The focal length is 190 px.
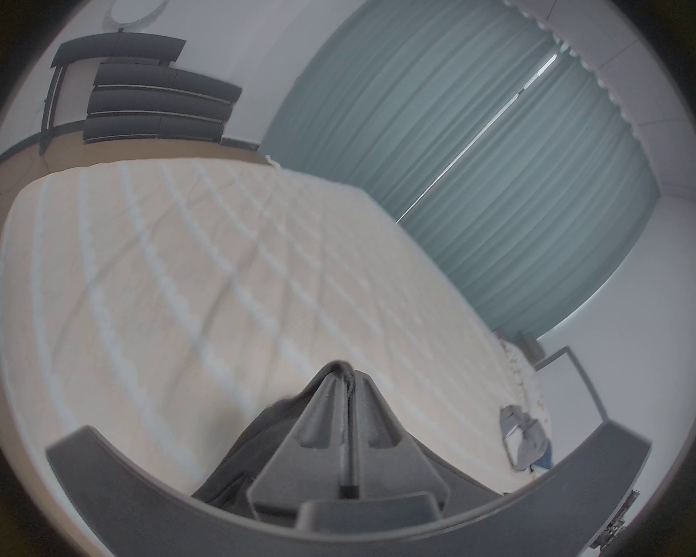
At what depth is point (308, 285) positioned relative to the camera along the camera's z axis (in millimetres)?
299

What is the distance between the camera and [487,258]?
1268mm

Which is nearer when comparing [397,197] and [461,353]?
[461,353]

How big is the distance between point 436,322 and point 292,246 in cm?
47.0

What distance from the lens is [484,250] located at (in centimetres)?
125.8

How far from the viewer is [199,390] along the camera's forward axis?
0.406 feet

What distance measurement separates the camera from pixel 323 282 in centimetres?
33.0

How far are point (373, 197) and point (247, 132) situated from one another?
1.48m

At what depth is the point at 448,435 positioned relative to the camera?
0.857 ft

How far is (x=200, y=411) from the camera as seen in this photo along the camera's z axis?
11.3 cm

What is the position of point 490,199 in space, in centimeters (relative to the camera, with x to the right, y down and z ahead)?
(104.9, -58.2, 110.9)

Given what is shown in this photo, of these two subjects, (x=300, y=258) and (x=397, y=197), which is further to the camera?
(x=397, y=197)

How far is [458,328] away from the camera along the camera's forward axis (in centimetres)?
63.7

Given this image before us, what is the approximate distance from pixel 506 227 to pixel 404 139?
40.37 inches

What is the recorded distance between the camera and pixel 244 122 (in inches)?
52.73

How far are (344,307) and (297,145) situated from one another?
1920 millimetres

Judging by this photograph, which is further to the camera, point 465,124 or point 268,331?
point 465,124

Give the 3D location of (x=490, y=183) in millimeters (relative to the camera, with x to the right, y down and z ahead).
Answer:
(1038, -694, 1068)

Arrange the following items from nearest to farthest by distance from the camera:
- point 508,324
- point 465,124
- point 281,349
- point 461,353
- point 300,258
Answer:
point 281,349 < point 300,258 < point 461,353 < point 465,124 < point 508,324

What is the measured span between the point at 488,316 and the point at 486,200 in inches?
38.80

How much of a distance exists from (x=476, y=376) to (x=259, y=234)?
0.71m

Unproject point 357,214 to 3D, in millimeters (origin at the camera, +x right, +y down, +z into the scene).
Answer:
(39, -257, 723)

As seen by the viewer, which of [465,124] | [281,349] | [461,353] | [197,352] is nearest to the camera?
[197,352]
